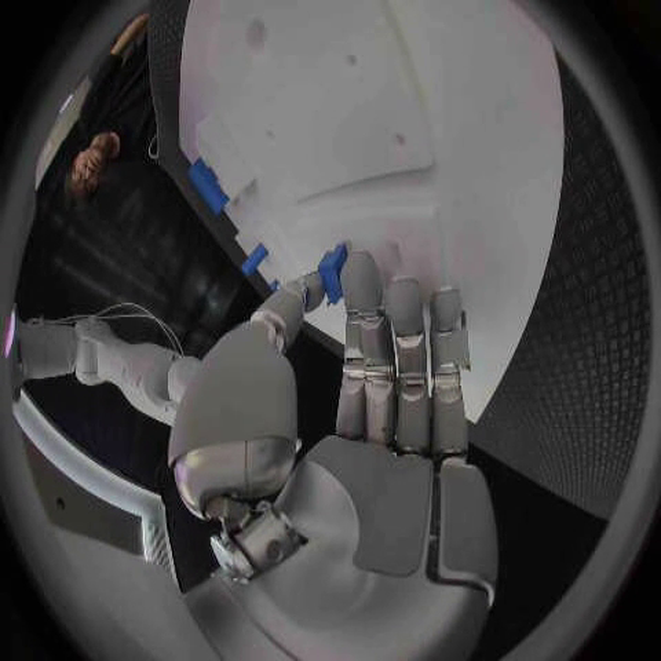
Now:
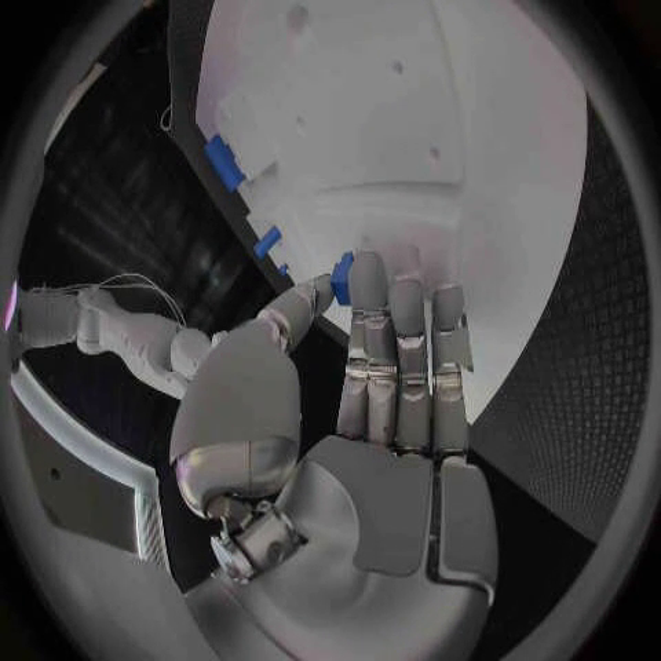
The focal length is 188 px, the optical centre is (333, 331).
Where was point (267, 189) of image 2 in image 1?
[251, 207]
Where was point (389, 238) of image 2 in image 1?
[368, 239]
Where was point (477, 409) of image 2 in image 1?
[477, 407]
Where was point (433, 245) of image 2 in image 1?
[413, 239]
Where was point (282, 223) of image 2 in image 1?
[269, 240]
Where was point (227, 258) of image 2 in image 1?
[224, 281]
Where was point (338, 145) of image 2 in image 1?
[308, 152]
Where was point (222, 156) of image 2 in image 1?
[206, 179]
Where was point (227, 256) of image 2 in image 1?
[223, 279]
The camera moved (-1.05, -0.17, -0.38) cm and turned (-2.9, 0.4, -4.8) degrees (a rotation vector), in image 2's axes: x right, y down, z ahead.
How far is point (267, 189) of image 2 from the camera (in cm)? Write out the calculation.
Same point in image 1: (251, 207)
Lens distortion: too large to triangulate
Depth ~ 19.2 cm
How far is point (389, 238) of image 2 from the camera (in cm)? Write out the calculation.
Same point in image 1: (368, 239)
Lens distortion: too large to triangulate
Depth ~ 11.2 cm
